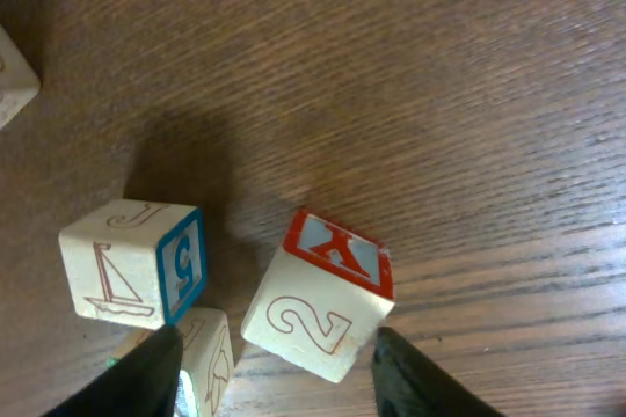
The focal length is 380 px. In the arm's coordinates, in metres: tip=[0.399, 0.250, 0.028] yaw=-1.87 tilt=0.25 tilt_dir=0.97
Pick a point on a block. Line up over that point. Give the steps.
Block: pixel (322, 301)
Going straight down, the gripper lands at: (277, 336)
Gap right in the picture ~ 0.011 m
Gap up in the picture ~ 0.012 m
Picture right, in the arm's axes = (cos(yaw), sin(yaw)) = (cos(-1.87), sin(-1.87)) = (-0.295, -0.956)
Picture up, in the arm's axes = (-sin(yaw), cos(yaw)) = (0.956, -0.295)
Move = gap right * picture right + gap up * picture up = 0.011 * (-0.295, -0.956) + 0.012 * (0.956, -0.295) = (0.008, -0.014) m
Target = tip + move = (0.399, 0.250) + (0.008, -0.014) = (0.407, 0.236) m
Length of the move = sqrt(0.008**2 + (-0.014)**2) = 0.016 m
Lined up already (within 0.02 m)? 0.016 < 0.02, so yes
